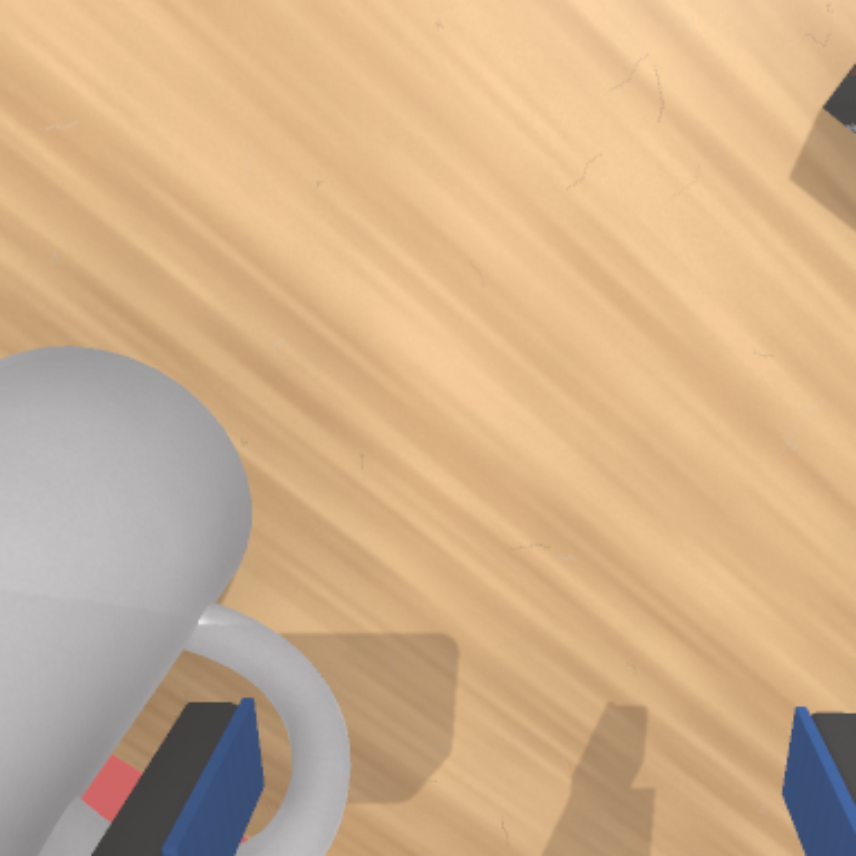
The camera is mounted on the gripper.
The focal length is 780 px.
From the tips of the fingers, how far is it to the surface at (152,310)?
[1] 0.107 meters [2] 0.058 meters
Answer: [1] 0.107 meters
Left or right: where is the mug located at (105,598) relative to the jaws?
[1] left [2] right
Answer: [1] left
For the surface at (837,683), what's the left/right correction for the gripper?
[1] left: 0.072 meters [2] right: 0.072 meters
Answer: [2] right: 0.072 meters
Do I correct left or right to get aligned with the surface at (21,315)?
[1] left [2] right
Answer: [1] left
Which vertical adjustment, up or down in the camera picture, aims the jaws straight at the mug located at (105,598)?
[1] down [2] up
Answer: [2] up
